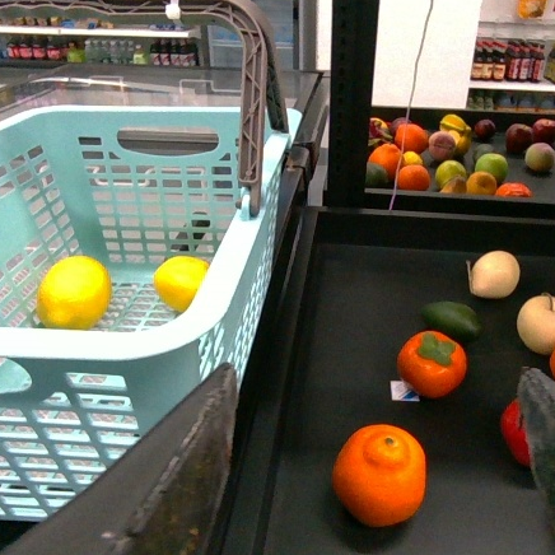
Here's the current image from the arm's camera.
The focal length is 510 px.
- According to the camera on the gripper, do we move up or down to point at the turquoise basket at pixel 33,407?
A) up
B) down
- B
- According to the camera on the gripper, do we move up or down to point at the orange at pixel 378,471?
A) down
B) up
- A
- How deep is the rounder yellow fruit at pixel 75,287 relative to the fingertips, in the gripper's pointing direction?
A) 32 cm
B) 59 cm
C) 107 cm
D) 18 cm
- A
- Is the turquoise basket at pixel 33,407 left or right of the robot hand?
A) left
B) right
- A
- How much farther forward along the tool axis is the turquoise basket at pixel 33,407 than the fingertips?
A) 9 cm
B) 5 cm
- A
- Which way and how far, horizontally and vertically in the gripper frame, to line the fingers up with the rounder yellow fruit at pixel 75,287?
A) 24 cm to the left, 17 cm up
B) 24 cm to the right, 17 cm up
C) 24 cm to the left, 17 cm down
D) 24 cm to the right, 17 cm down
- C
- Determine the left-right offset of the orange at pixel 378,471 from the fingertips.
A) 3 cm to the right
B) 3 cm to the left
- A
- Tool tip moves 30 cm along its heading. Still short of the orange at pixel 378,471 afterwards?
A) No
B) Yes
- A
